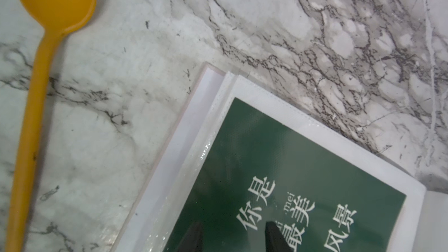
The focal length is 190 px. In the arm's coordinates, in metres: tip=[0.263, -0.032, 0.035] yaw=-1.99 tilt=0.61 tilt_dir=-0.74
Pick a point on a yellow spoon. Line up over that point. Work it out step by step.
Yellow spoon: pixel (43, 70)
Where the gripper would land: (224, 218)
Offset right in the image ≈ -0.099 m
Offset up in the image ≈ 0.079 m
Image right, in the arm's axes = (cos(yaw), sin(yaw)) = (cos(-1.99), sin(-1.99)) = (-0.407, -0.913)
Image up, in the arm's axes = (-sin(yaw), cos(yaw)) = (0.913, -0.407)
Move = offset right × image right + offset up × image up = -0.099 × (-0.407, -0.913) + 0.079 × (0.913, -0.407) = (0.112, 0.058) m
Goal = tip + move = (0.263, -0.032) + (0.112, 0.058) = (0.375, 0.026) m
Distance to move = √(0.112² + 0.058²) = 0.126 m
Already lined up (within 0.02 m)? 0.126 ≥ 0.02, so no
